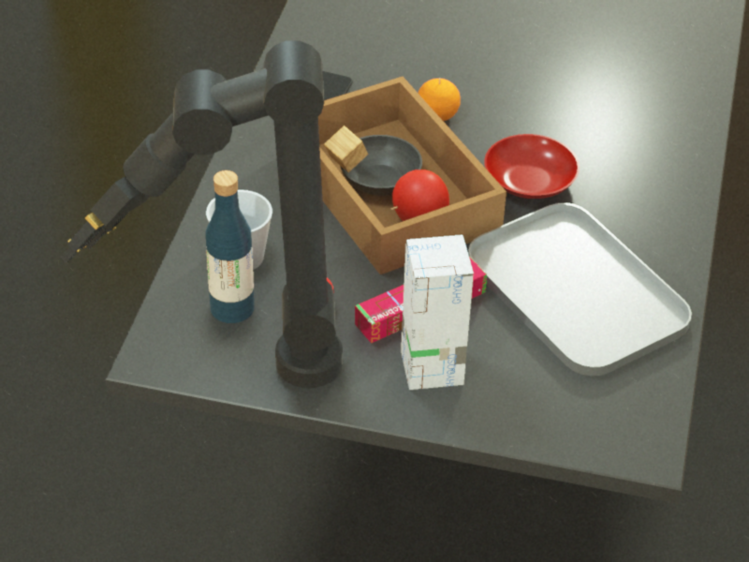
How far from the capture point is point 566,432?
7.012ft

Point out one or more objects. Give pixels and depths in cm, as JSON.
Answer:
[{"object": "block", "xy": [345, 149], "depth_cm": 240.6}, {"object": "bowl", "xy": [383, 164], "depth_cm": 250.1}]

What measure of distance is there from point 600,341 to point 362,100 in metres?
0.549

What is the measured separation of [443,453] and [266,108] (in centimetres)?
53.2

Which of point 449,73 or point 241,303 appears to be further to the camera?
point 449,73

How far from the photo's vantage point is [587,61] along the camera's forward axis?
2711 millimetres

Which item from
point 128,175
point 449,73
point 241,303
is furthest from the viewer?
point 449,73

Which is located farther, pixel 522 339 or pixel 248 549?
pixel 248 549

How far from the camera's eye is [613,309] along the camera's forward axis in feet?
7.531

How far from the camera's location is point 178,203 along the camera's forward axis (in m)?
3.596

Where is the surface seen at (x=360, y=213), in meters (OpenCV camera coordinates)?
(-0.019, -0.094, 2.329)

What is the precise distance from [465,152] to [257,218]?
12.58 inches

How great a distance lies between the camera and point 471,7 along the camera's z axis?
281.2cm

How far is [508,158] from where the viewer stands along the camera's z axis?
2514mm

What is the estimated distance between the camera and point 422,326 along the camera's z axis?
2104mm

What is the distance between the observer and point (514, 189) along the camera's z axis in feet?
8.107

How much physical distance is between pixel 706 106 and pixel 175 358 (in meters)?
0.964

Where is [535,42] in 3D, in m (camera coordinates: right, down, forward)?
(0.263, -0.390, 2.745)
